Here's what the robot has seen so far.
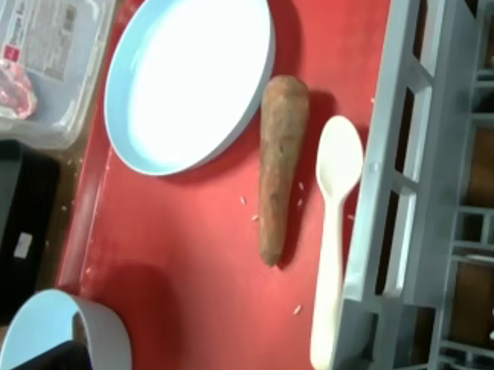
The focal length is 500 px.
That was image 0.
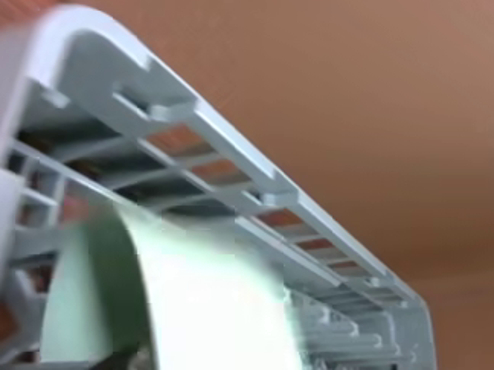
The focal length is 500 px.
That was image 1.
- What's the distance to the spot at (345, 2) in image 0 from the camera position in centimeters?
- Around 34.7 cm
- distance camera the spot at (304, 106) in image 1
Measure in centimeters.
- Around 37.2 cm
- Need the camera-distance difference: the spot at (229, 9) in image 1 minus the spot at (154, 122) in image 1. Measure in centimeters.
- Around 7.0 cm
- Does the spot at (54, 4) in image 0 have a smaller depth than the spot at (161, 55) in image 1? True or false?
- False
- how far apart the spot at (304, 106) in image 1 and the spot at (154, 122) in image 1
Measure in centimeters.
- Around 17.3 cm
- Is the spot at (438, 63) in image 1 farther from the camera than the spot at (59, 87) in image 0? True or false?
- False
